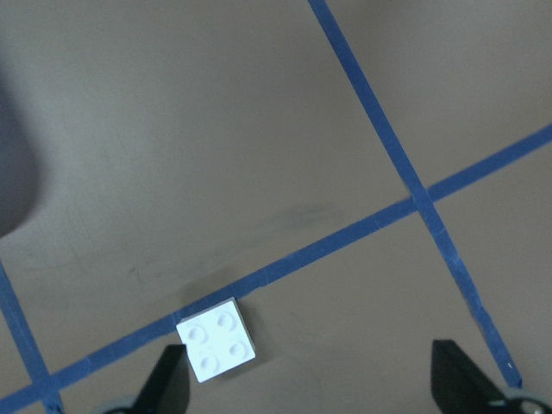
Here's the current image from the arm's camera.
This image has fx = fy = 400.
Prompt: What depth would a depth sensor at the camera report for the surface at [461, 228]? Reply in plain English.
Response: 24.2 cm, roughly.

Prompt: How far is the surface at [225, 302] from where the picture was taken? Reply in plain English.
Response: Somewhere near 21.9 cm.

Prompt: From this vantage point, how far off is the surface at [98, 85]? Reply in plain English.
Response: It's 23.8 cm away.

Prompt: Let me check the distance from the surface at [431, 222] to the surface at [98, 85]. Reply in plain English.
Response: Estimated: 21.5 cm.

